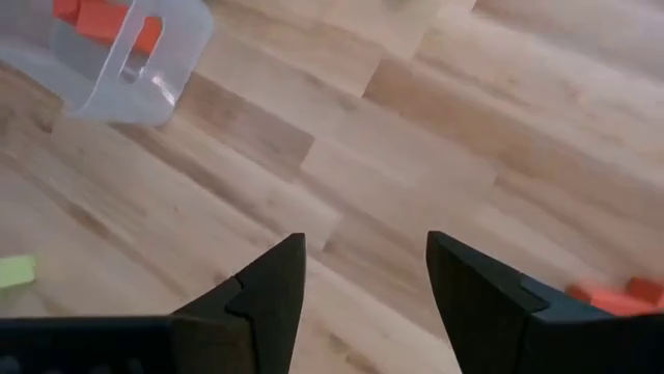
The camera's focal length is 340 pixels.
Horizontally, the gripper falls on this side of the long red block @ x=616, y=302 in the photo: left
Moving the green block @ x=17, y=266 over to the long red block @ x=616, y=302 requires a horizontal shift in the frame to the right.
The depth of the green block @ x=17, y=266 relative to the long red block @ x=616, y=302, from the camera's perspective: farther.
